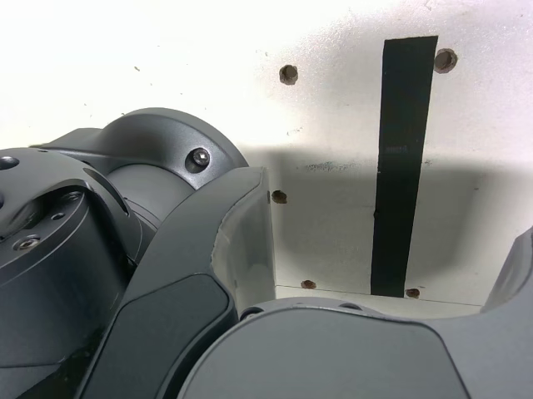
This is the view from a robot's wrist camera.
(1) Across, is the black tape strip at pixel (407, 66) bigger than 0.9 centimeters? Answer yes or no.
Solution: Yes.
